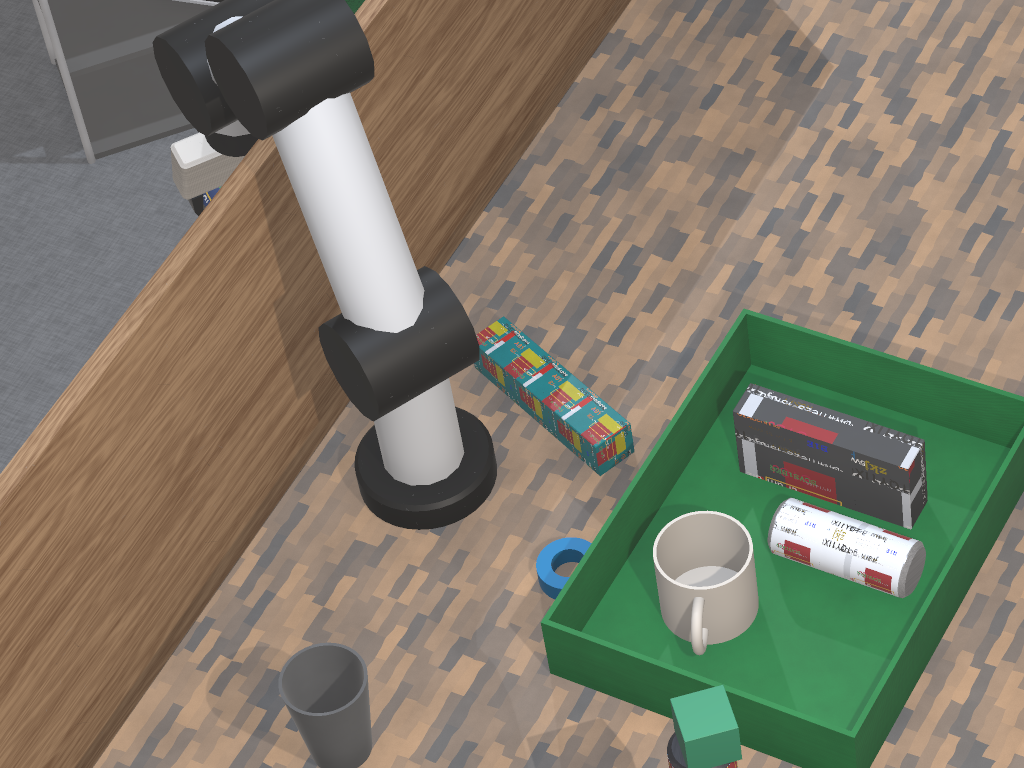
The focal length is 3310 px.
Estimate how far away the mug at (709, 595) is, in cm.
291.2
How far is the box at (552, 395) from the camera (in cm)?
319.6
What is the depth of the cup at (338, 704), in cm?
290.6
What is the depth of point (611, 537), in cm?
295.8
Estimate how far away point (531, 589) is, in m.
3.004
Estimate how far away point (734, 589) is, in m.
2.889
